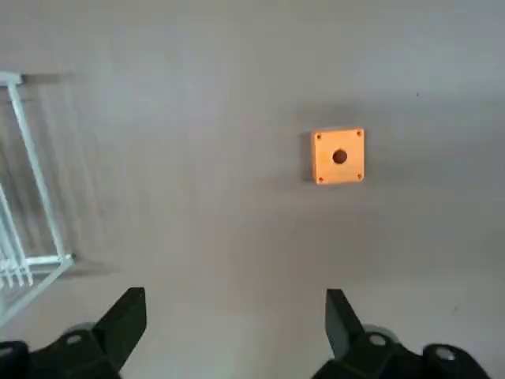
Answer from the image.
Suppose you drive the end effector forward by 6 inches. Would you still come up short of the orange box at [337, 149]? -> Yep
